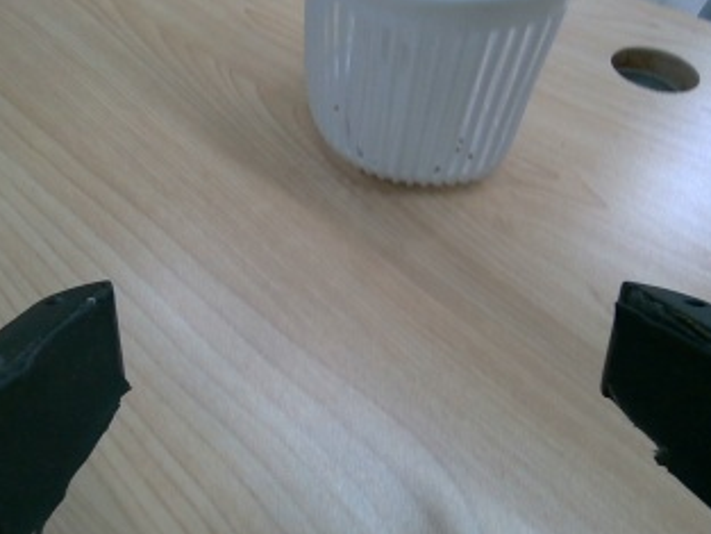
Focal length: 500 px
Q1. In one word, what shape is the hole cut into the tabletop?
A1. Round

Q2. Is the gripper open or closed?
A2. It is open

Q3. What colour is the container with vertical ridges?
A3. The ridged container is white.

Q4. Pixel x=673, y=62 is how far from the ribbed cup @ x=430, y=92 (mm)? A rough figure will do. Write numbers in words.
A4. two hundred twenty-five millimetres

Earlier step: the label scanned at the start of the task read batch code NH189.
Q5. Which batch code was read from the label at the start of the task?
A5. NH189

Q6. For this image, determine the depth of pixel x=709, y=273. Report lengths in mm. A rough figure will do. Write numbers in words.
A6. two hundred nineteen millimetres

